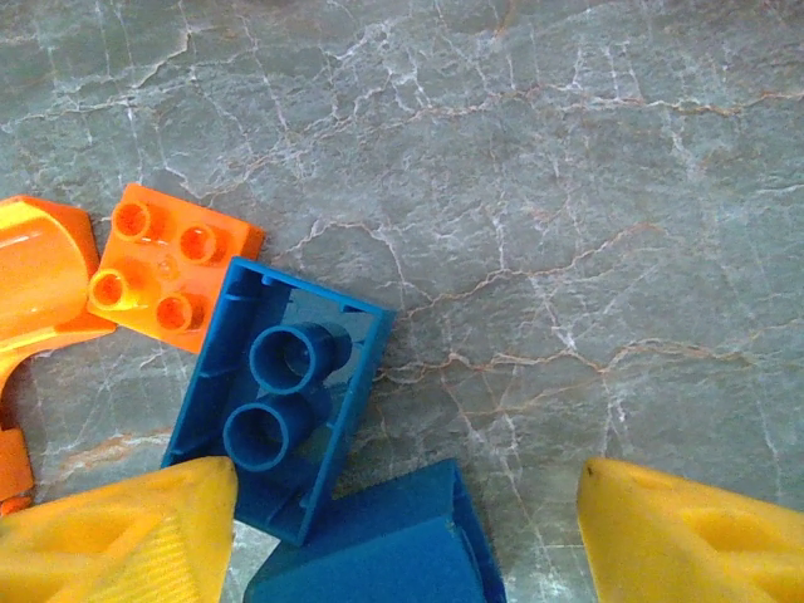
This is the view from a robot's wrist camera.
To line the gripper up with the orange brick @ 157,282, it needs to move 6 centimetres left.
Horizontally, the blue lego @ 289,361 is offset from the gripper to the left.
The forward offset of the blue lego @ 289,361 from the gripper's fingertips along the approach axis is 2 centimetres.
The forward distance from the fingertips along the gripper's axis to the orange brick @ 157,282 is 3 centimetres.
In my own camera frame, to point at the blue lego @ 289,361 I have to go up.
